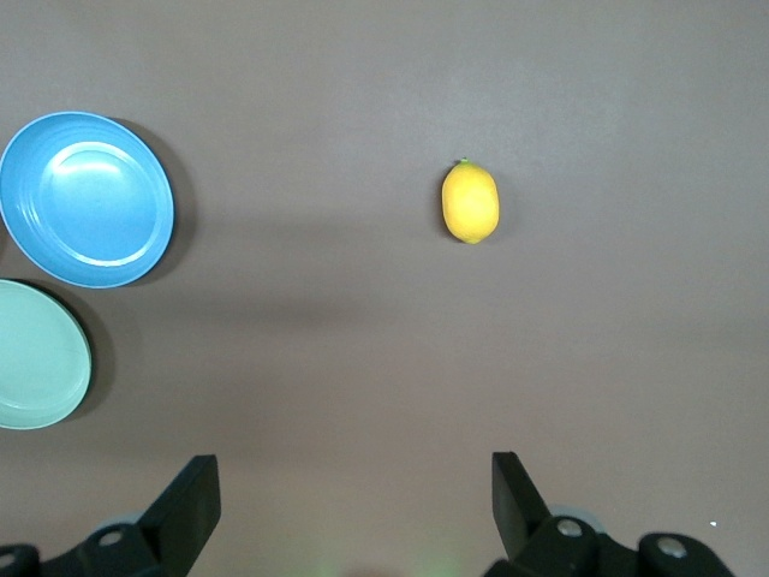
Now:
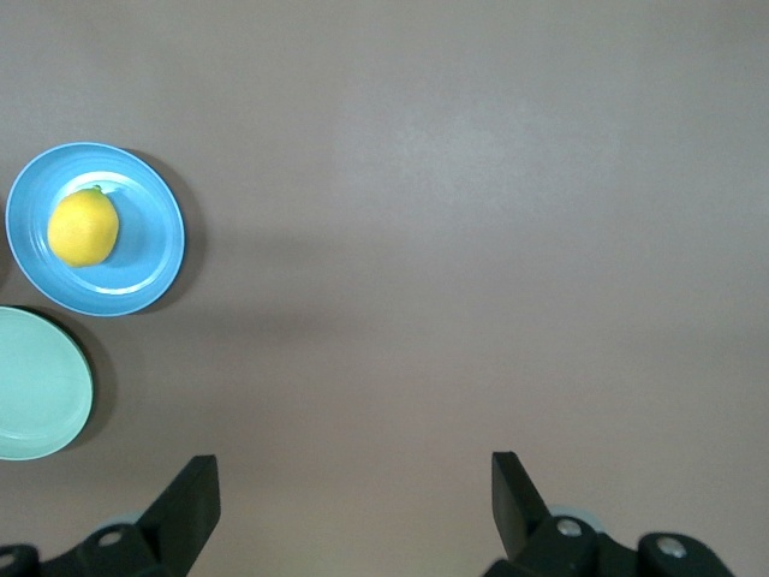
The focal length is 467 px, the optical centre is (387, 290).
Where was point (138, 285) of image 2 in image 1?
[130, 257]
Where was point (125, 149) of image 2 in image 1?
[112, 119]
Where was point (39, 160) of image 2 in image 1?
[26, 130]
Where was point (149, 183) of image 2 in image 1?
[137, 152]
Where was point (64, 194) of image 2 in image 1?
[54, 164]
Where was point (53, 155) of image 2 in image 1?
[40, 125]
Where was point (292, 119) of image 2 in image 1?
[280, 83]
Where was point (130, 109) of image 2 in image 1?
[116, 77]
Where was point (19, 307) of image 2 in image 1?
[17, 280]
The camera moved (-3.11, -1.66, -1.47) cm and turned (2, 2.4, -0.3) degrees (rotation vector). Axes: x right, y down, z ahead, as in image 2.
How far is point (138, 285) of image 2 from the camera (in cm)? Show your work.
In image 1: (130, 257)
Lens distortion: small
Corrected for the turn = (130, 257) rotated by (-2, -2.4, 0.3) degrees = (105, 271)
Shift in x = 105 - 138 = -33 px
Pixels from centre = 105 - 387 = -282 px
Depth = (focal length * move right - pixels from centre * move ahead) / shift = (467 * (-3.11) - (-282) * (-1.47)) / (-33) = (-1452.37 - 414.54) / (-33) = -1866.91 / (-33) = 56.6 cm
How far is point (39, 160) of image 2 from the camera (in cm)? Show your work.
In image 1: (26, 130)
Lens distortion: small
Corrected for the turn = (26, 130) rotated by (-2, -2.4, 0.3) degrees = (-1, 141)
Shift in x = -1 - 39 = -40 px
Pixels from centre = -1 - 387 = -388 px
Depth = (focal length * move right - pixels from centre * move ahead) / shift = (467 * (-3.11) - (-388) * (-1.47)) / (-40) = (-1452.37 - 570.36) / (-40) = -2022.73 / (-40) = 50.6 cm
